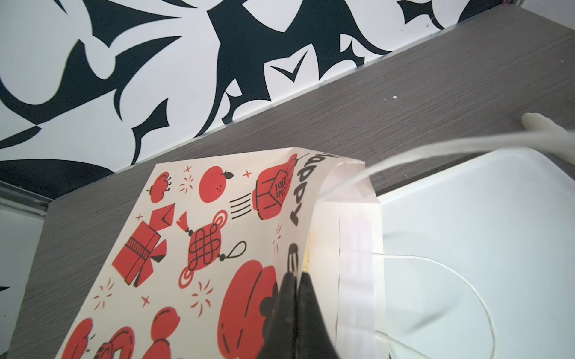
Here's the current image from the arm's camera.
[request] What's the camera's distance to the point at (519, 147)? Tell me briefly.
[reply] It's 30.1cm away.
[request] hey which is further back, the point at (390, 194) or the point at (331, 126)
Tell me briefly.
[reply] The point at (331, 126) sits farther back.
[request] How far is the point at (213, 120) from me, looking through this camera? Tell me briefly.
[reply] About 44.5cm.
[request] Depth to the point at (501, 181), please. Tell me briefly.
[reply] I'd say 28.3cm.
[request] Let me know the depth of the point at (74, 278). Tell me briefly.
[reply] Somewhere near 31.8cm.
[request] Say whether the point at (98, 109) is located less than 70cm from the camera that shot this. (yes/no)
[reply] yes
